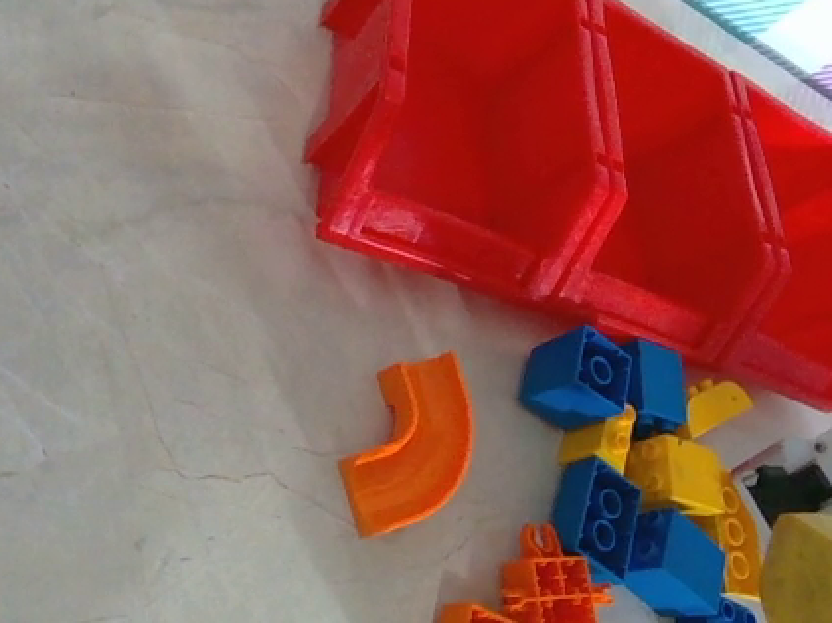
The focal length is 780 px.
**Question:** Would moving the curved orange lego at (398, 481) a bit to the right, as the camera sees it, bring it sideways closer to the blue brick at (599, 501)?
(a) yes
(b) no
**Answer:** a

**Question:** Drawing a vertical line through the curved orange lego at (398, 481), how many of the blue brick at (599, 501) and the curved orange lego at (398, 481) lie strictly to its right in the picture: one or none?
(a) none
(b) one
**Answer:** b

